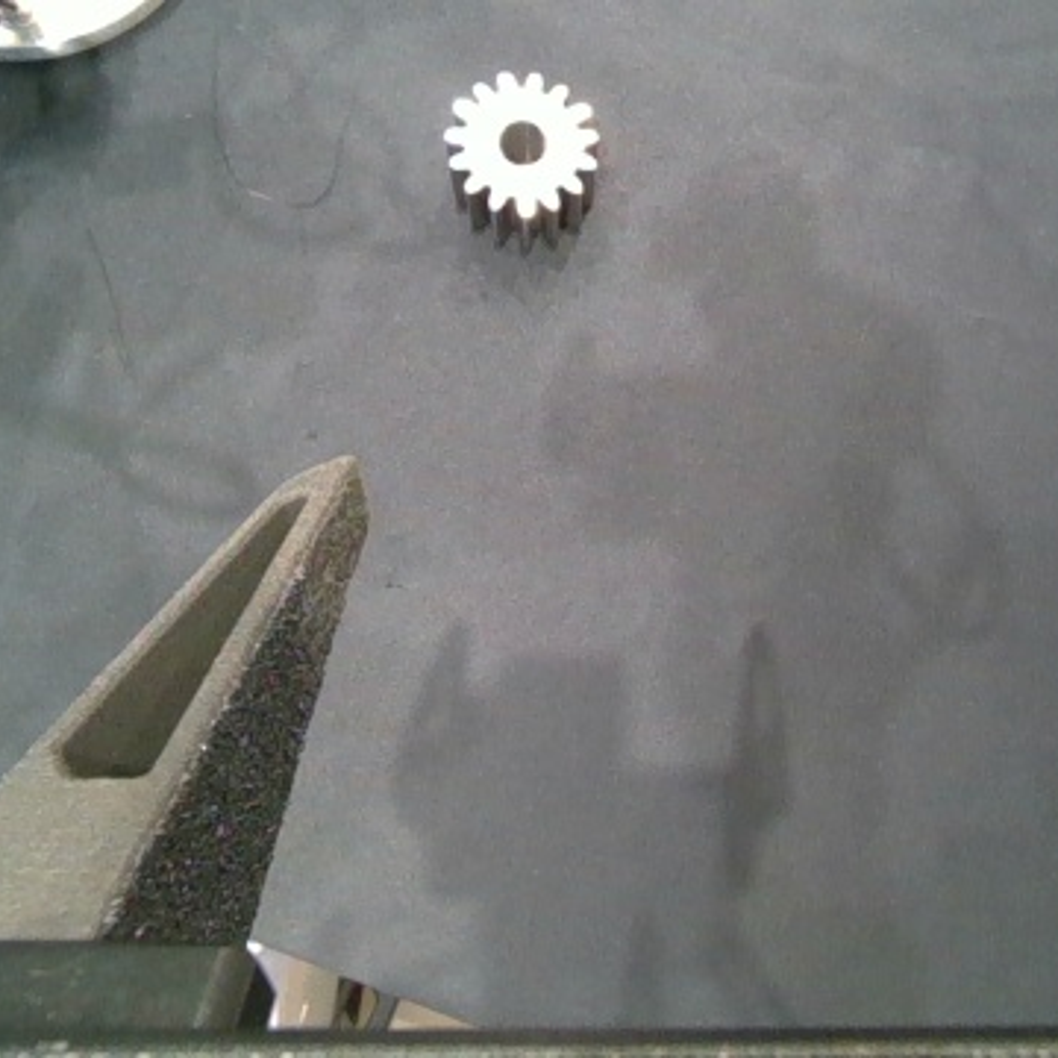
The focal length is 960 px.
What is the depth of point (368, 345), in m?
0.33
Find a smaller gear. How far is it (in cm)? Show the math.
Location: (524, 163)
Endpoints: (511, 73), (537, 233)
Size in the image = sqrt((537 - 511)**2 + (233 - 73)**2) = 162 px
Physical size ~ 5.3 cm
Distance = focal length * physical size / size in the image = 960 * 5.3 / 162 = 31.4 cm
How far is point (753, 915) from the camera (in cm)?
32.1
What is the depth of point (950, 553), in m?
0.34
